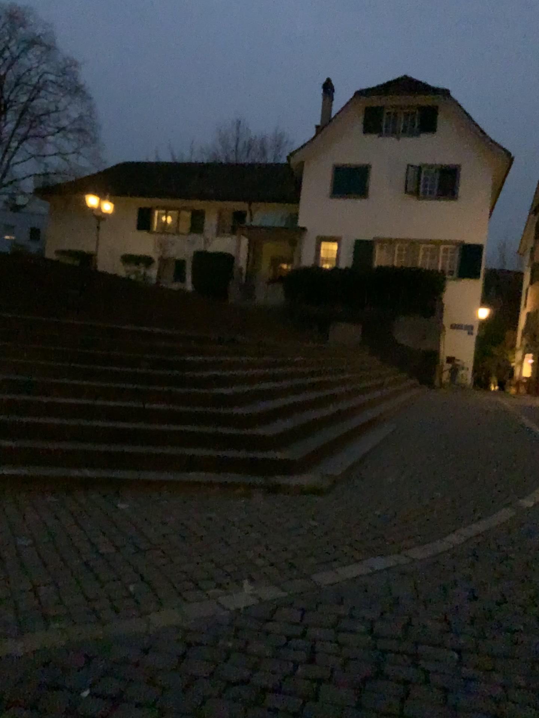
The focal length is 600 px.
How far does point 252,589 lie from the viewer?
3.18 metres

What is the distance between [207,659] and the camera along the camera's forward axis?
248 cm

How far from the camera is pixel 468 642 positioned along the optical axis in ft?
9.07

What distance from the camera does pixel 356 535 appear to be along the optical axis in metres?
4.13

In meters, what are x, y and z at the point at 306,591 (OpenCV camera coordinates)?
(0.20, 1.28, 3.19)

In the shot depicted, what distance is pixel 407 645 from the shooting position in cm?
269

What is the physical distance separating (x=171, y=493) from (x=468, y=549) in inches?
86.5

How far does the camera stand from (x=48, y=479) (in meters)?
4.58

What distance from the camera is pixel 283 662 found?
250 cm

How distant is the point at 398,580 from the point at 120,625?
1.59 metres

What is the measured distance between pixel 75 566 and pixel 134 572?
1.05ft

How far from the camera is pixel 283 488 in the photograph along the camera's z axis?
16.4ft

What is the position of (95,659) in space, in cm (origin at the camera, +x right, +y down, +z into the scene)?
(-70, 124, 242)

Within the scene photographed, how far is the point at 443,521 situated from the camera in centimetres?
461

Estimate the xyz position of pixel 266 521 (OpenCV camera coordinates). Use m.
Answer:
(-0.01, 1.20, 4.22)
